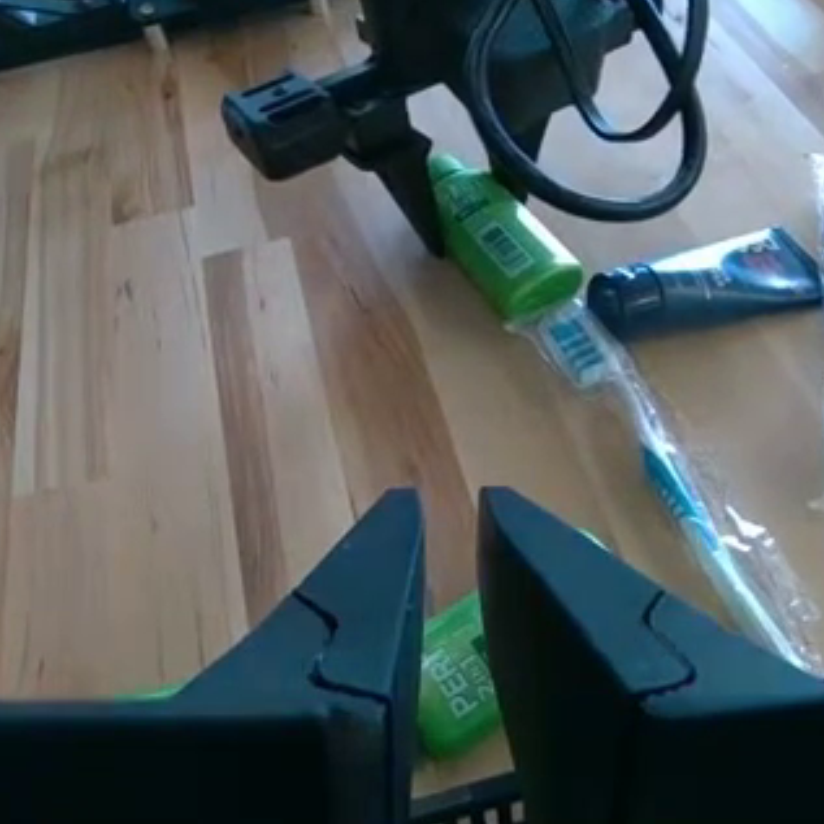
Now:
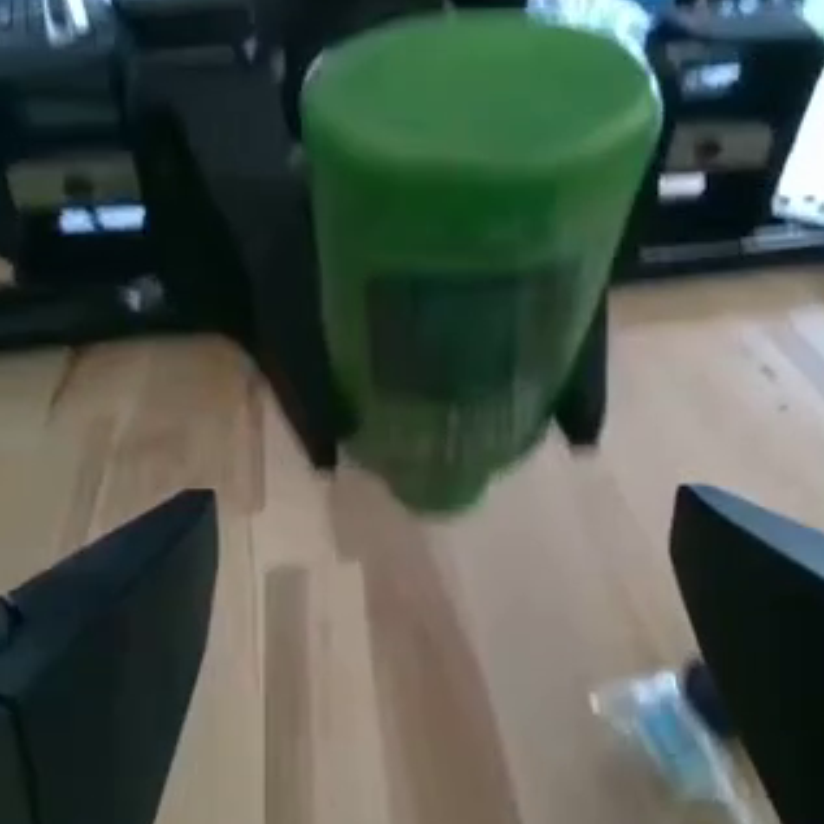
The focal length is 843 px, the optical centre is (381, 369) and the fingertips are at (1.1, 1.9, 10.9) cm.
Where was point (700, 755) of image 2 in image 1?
[597, 351]
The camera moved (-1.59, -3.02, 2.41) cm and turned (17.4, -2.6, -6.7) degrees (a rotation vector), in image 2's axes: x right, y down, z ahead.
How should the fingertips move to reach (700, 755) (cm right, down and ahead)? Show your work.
In image 1: (597, 351)
Lens distortion: small
With the camera's turn undone = (597, 351) rotated by (-17.4, 2.6, 6.7) degrees = (635, 644)
Disparity in y = 644 - 755 = -111 px
Pixels from centre = 644 - 369 = 275 px
Depth = (focal length × move down - pixels from centre × move ahead) / disparity = (843 × (-3.02) - 275 × 2.41) / (-111) = (-2545.86 - 662.75) / (-111) = -3208.61 / (-111) = 28.9 cm
Right of the camera ≈ 11.0 cm
Down from the camera ≈ 13.4 cm
Offset = (right, down, depth) - fingertips = (11.0, 13.4, 28.9) - (1.1, 1.9, 10.9) = (9.9, 11.5, 18.0) cm
Between the fingers? no
